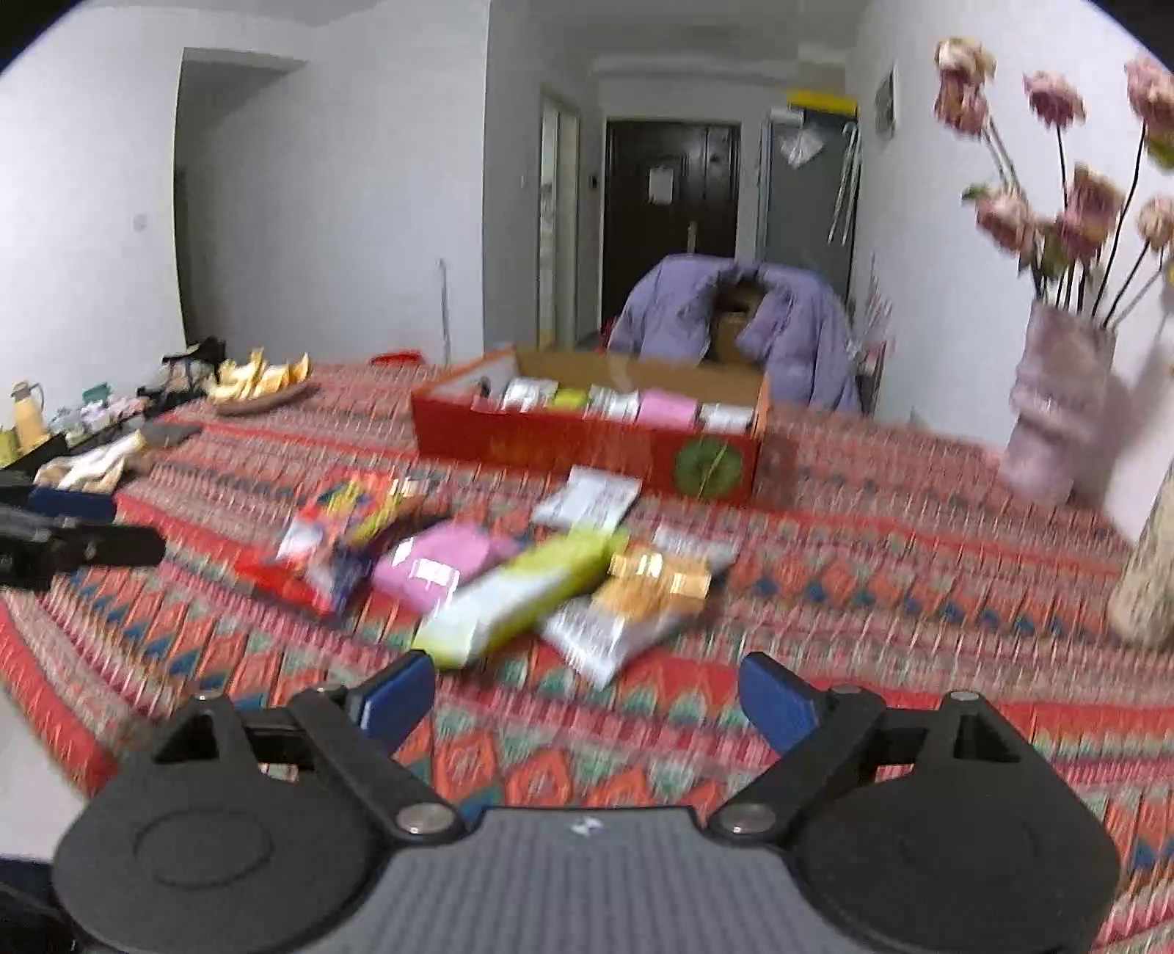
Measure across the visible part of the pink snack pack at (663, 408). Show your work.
Real size ≈ 6.5 cm
Opposite edges: (640, 404), (696, 414)
Size in pixels = √((696 - 640)² + (414 - 404)²) = 57 px
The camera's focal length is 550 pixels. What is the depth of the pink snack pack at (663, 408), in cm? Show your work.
Distance from the camera = focal length · real size / size in pixels = 550 · 6.5 / 57 = 62.7 cm
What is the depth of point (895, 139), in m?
1.472
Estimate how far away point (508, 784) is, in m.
0.221
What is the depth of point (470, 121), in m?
2.261
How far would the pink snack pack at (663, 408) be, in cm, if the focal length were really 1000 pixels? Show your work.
Distance from the camera = focal length · real size / size in pixels = 1000 · 6.5 / 57 = 114.0 cm
